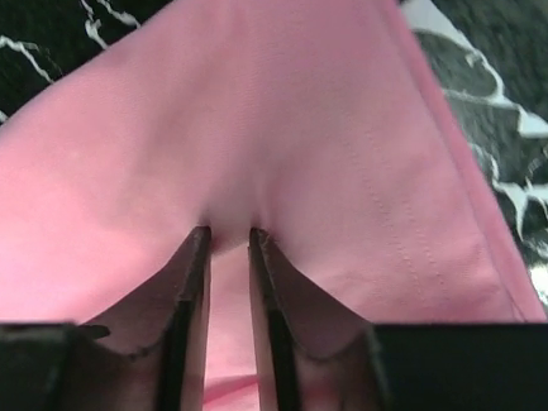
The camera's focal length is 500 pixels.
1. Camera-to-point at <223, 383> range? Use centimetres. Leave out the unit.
17.9
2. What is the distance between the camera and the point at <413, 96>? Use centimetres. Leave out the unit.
12.6
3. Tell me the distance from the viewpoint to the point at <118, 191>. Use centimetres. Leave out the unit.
14.7
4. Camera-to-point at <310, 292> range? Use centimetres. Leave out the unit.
9.8
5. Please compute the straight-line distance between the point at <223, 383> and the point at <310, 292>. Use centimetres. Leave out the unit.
9.7
